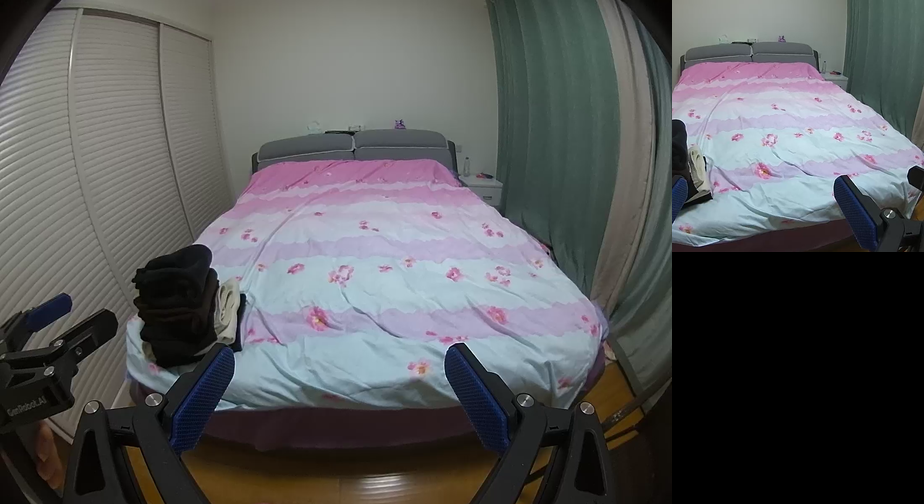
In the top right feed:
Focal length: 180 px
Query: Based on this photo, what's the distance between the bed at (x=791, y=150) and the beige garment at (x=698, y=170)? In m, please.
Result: 0.444 metres
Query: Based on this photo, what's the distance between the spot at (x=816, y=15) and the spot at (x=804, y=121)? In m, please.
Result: 2.146 metres
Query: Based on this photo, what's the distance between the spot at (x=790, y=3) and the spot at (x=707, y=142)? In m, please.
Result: 2.394 metres
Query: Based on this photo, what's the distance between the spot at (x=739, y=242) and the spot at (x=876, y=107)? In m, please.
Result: 2.271 metres
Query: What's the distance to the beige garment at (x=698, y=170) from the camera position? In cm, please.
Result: 57.0 centimetres
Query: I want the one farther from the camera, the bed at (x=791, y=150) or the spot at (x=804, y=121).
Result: The spot at (x=804, y=121)
